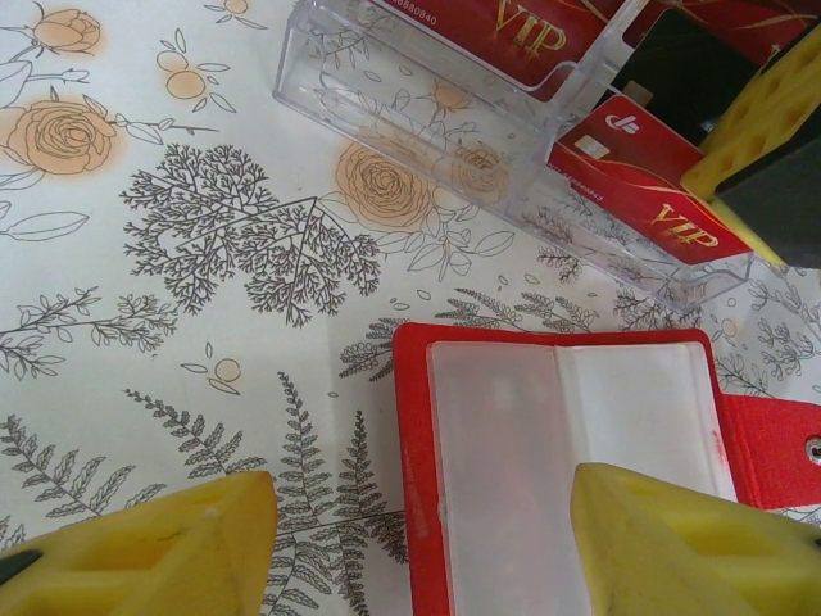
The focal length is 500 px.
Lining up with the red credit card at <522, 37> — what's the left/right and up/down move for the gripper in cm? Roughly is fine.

4cm to the right and 8cm up

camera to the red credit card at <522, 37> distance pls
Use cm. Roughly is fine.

18cm

